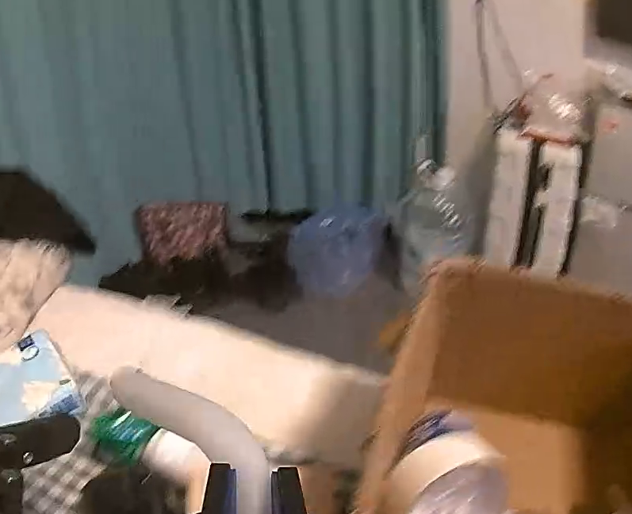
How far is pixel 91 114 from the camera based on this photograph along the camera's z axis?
4.752 ft

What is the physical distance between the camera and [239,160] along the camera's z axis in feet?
7.211

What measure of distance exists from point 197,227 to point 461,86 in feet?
3.786

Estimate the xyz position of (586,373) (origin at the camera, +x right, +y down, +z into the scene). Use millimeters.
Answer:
(233, 86, 362)

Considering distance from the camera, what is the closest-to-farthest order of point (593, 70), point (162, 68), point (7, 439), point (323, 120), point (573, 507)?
point (7, 439) → point (573, 507) → point (593, 70) → point (162, 68) → point (323, 120)

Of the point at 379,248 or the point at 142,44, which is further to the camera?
the point at 379,248

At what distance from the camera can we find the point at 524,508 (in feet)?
1.060

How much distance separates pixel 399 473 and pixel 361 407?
0.174 m

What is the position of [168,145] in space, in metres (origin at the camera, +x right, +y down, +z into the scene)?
(-0.563, -0.455, 1.843)

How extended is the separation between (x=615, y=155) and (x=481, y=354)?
3.861ft

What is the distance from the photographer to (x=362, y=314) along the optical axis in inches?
64.01

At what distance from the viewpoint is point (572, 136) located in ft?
4.237

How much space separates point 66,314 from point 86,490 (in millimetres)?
324

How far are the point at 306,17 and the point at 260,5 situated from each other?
0.211 meters

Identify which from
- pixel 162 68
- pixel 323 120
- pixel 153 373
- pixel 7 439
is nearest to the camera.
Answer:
pixel 7 439

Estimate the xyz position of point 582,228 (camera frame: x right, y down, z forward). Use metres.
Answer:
(0.812, -0.120, 1.340)

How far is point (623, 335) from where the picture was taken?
333 millimetres

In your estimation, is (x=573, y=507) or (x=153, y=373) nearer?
(x=573, y=507)

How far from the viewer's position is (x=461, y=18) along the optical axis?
1.614 meters

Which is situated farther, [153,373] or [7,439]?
[153,373]

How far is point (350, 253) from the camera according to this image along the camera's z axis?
170.4 centimetres

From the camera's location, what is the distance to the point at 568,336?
1.161 ft

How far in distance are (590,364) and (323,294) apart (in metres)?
1.396
